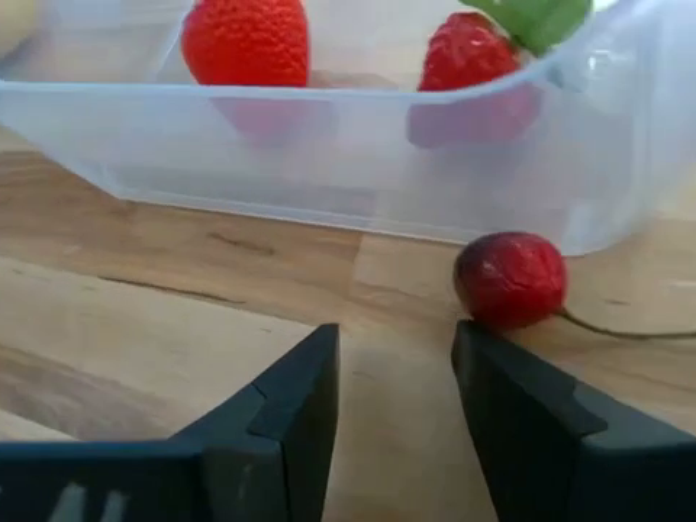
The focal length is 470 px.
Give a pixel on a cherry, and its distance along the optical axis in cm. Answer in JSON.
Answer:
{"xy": [512, 279], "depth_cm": 9.9}

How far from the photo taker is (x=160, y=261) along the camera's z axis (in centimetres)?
15.3

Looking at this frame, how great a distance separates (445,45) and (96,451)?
9.9 centimetres

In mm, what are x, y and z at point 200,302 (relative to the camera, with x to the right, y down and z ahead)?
(-44, 12, 143)

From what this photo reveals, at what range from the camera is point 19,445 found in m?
0.036

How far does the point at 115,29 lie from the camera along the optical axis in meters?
0.219

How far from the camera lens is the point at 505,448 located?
0.261 feet

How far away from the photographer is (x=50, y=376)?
5.68 inches

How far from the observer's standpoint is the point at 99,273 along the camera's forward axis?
0.516ft

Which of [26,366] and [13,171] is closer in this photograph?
[26,366]

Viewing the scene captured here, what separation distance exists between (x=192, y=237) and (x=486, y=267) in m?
0.096

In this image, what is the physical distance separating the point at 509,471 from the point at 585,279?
58 millimetres

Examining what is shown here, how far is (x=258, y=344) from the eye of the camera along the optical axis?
13.2 cm

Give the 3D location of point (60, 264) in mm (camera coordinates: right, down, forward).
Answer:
(-99, 1, 163)

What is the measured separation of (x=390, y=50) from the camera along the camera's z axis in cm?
16.8

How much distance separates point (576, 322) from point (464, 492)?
0.047 meters

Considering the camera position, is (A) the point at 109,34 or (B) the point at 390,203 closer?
(B) the point at 390,203

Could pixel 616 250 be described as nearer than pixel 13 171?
Yes
